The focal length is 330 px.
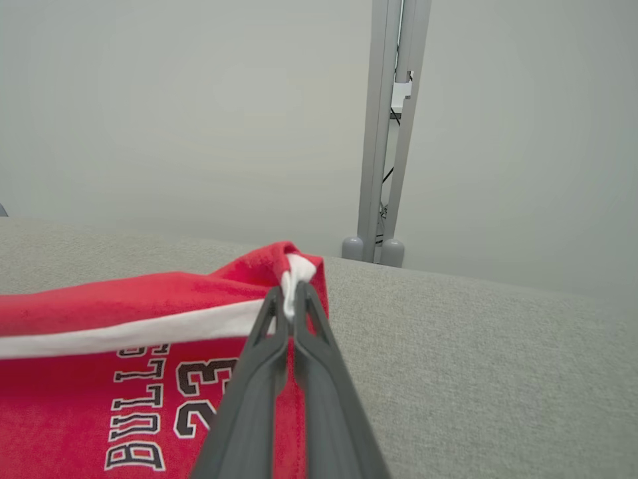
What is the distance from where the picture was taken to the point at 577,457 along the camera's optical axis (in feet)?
0.514

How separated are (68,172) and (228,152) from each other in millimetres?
422

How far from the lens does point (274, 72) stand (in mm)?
511

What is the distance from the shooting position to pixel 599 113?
448 mm

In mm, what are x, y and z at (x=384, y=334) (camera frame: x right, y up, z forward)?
(44, -65, 226)

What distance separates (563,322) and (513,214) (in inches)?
12.92

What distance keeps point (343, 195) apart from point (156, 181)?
0.385 m

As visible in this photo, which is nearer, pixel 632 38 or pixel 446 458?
pixel 446 458

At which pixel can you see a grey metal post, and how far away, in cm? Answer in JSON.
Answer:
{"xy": [380, 132], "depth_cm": 52.4}

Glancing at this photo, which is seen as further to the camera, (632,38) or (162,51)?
(162,51)

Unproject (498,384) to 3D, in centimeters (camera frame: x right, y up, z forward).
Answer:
(10.4, -8.5, 19.3)

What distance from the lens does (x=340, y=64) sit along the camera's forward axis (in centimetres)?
48.9

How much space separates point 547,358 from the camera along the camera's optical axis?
0.214 metres

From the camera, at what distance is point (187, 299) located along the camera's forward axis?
0.128m

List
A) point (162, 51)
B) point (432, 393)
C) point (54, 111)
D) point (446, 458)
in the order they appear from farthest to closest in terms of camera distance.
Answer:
1. point (54, 111)
2. point (162, 51)
3. point (432, 393)
4. point (446, 458)

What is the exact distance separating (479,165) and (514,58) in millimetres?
137

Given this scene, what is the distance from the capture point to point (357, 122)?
1.709 feet

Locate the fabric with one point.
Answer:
[27, 372]

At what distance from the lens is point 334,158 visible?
21.79 inches
